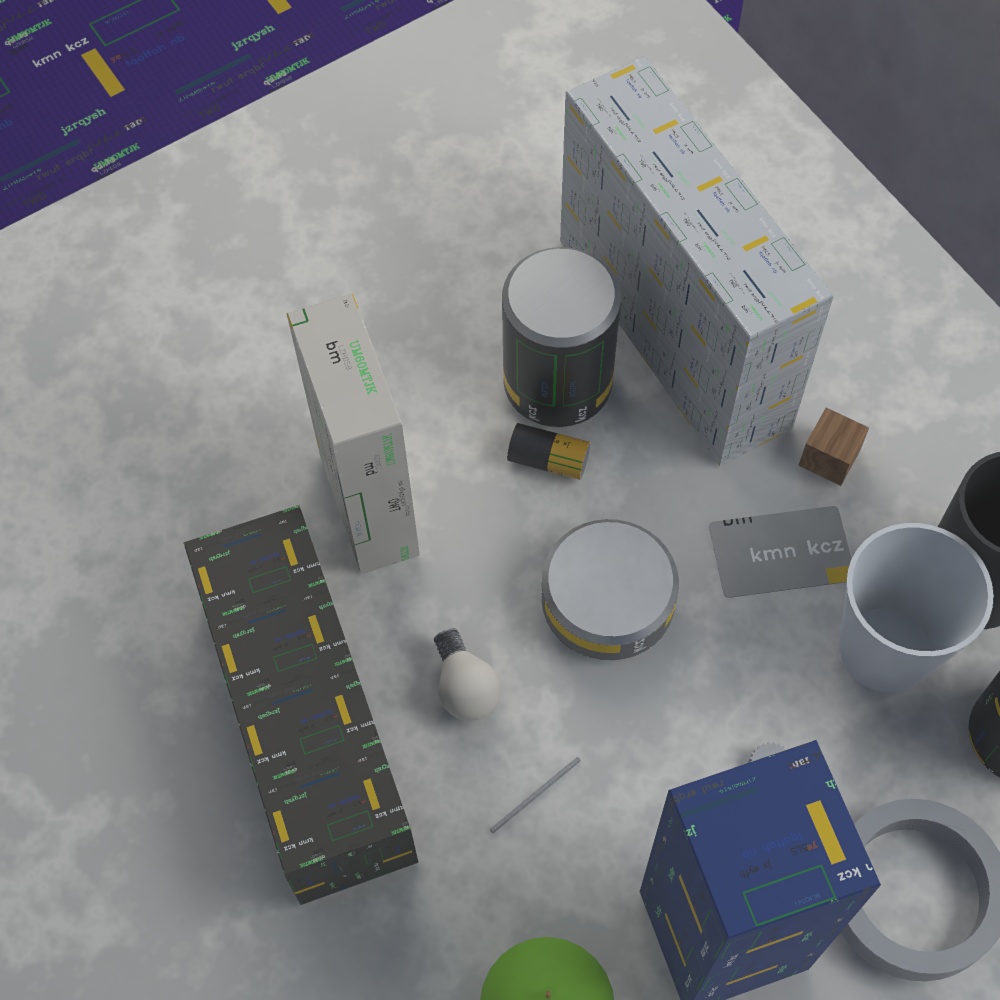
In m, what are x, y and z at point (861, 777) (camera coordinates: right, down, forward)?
(0.218, 0.168, 0.980)

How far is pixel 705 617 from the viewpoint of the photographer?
1.028m

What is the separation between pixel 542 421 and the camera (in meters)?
1.081

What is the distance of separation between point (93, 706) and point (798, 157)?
2.070 ft

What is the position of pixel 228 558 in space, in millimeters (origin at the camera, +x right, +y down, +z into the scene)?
(-162, 35, 969)

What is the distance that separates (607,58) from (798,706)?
1.730 feet

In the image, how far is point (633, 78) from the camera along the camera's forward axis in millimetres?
1018

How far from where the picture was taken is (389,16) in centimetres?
239.9

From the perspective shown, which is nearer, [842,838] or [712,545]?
[842,838]

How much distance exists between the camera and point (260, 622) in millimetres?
951

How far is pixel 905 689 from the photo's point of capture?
0.999 metres

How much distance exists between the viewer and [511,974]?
0.870m

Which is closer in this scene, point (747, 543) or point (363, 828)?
point (363, 828)

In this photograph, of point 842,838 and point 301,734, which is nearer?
point 842,838

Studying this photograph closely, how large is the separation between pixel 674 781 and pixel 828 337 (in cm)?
33.7

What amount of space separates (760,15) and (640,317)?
55.9 cm

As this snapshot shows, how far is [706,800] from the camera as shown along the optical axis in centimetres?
76.0
